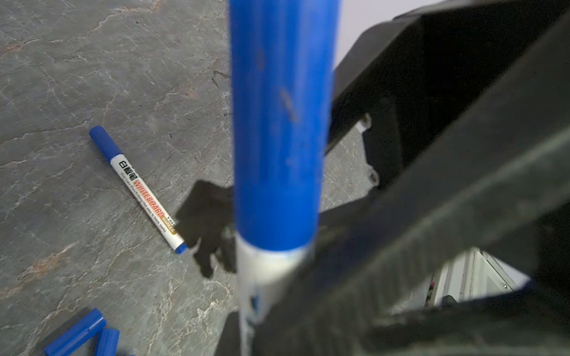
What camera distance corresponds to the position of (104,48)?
0.335 metres

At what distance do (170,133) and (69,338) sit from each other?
200mm

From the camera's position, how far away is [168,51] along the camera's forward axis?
15.67 inches

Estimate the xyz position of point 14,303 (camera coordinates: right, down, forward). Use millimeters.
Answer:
(-178, 77, 192)

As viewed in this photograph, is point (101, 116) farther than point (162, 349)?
Yes

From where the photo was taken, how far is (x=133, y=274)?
0.243 m

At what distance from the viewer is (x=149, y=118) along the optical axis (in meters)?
0.325

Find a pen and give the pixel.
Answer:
(280, 115)

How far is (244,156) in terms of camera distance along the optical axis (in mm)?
44

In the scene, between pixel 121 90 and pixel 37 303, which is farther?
pixel 121 90

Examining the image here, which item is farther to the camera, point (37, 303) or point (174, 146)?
point (174, 146)

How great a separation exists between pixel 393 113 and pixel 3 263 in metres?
0.258

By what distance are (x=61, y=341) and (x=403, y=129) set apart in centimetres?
23.2

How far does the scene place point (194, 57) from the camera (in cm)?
42.3

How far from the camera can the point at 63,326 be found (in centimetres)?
20.2

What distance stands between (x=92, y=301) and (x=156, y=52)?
0.960 feet

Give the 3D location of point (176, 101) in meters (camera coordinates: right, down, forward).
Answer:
(-0.134, -0.088, 0.360)

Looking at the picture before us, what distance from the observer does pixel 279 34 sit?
0.036 meters
